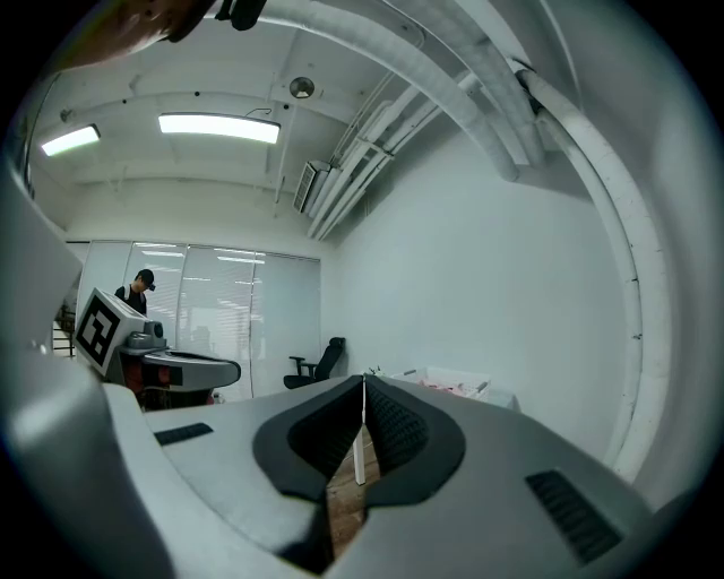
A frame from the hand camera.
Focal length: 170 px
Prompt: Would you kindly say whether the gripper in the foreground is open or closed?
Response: Closed, tips together

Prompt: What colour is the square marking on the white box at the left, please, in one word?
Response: Black

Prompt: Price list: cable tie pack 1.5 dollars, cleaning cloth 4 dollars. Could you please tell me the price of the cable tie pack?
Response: The cable tie pack costs 1.5 dollars.

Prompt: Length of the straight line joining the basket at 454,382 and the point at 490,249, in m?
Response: They're about 0.78 m apart.

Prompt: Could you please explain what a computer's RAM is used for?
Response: RAM temporarily holds the data and programs that the computer is currently using.

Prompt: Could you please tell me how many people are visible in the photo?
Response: There is one person visible.

